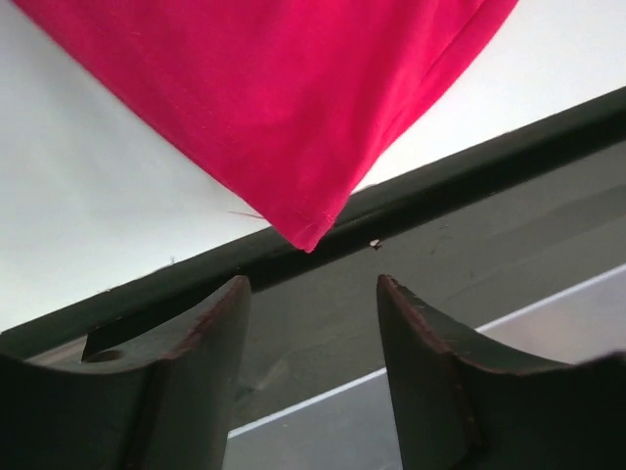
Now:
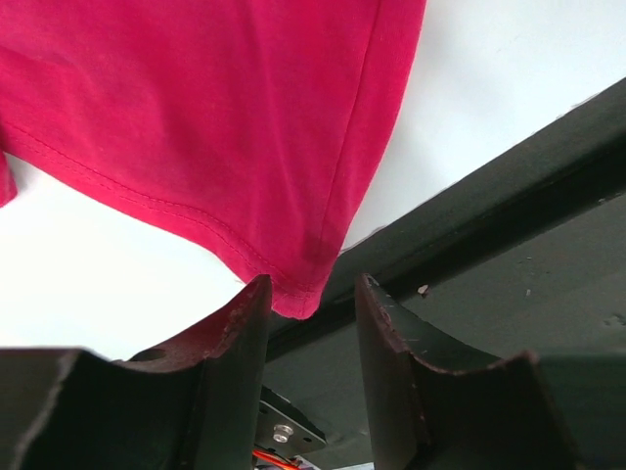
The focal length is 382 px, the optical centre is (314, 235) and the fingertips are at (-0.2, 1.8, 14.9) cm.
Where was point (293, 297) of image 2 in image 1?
[315, 228]
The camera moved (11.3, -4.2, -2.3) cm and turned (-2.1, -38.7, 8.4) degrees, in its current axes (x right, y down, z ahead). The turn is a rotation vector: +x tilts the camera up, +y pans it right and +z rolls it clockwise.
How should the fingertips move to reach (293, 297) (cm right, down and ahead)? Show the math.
Same point in image 1: (315, 228)
Lens distortion: small
Without the rotation = (315, 228) rotated by (2.1, 38.7, -8.4) degrees = (618, 186)
Disparity in x = 618 - 293 = 325 px
Pixels from centre = 618 - 314 = 304 px
Depth = (focal length × move right - pixels from centre × move ahead) / disparity = (382 × 11.3 - 304 × (-2.3)) / 325 = (4316.6 - (-699.2)) / 325 = 5015.8 / 325 = 15.4 cm
Right of the camera = (x - centre x) × depth / focal length = (293 - 314) × 15.4 / 382 = -0.8 cm
Down from the camera = (y - centre y) × depth / focal length = (297 - 235) × 15.4 / 382 = 2.5 cm
From the fingertips = (right, down, depth) - fingertips = (-0.8, 2.5, 15.4) - (-0.2, 1.8, 14.9) = (-0.6, 0.7, 0.5) cm
Would closing now pinch that exact spot? yes
